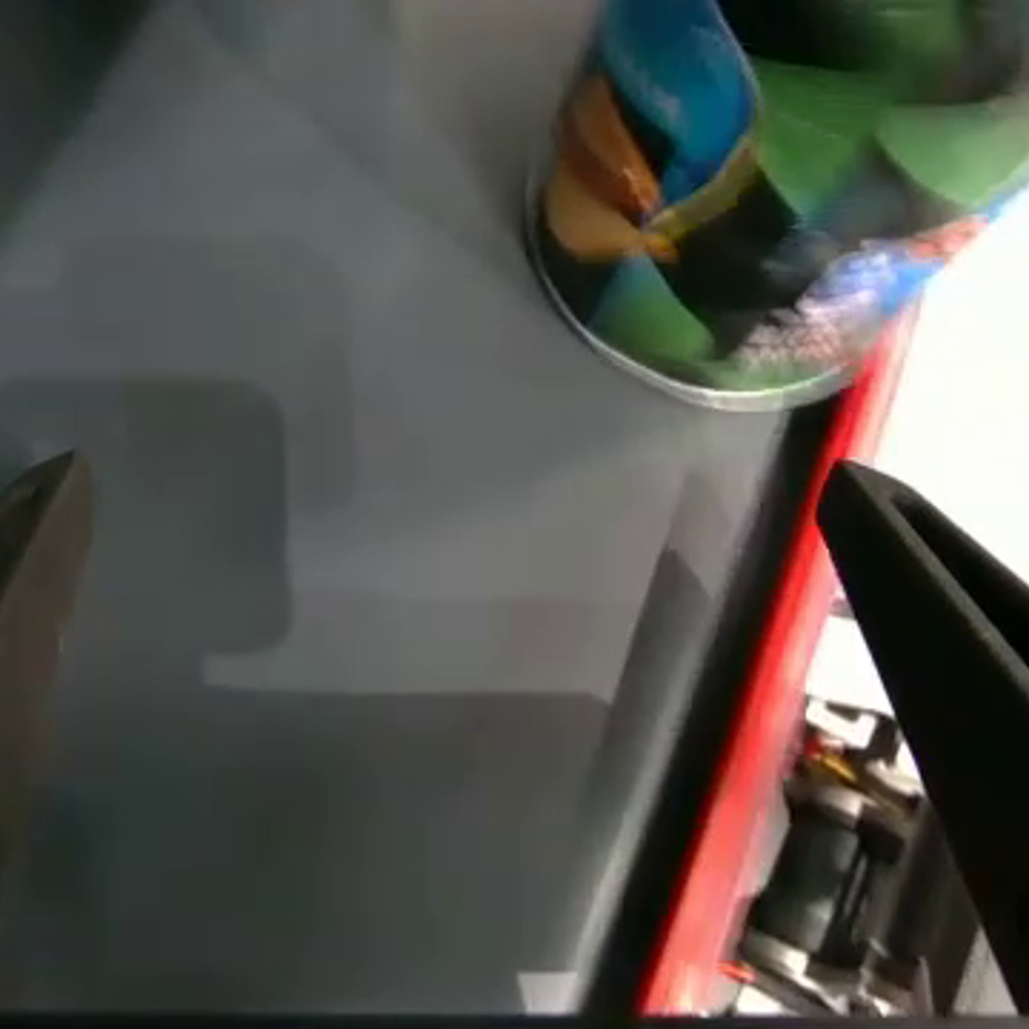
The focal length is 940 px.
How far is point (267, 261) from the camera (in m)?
0.15
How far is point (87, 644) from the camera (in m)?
0.13
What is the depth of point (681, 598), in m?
0.15
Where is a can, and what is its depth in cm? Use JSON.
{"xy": [804, 138], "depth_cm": 10.2}
